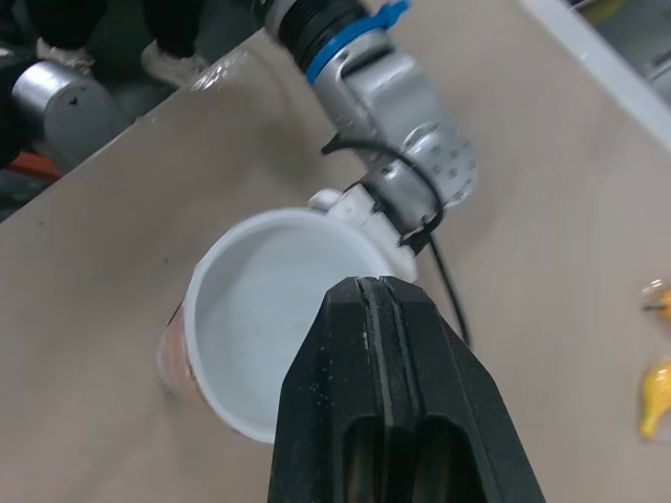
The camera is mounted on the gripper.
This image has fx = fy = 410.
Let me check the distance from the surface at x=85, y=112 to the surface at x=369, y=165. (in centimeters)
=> 26.9
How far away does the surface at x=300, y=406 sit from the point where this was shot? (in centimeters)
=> 6.1
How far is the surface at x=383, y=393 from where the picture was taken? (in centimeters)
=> 6.0
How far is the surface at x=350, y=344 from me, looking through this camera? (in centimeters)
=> 6.7
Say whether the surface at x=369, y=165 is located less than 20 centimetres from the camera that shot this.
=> No.
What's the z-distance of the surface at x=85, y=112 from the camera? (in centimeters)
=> 34.9
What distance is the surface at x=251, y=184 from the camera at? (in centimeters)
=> 29.8
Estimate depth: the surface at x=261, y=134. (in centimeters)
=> 31.4
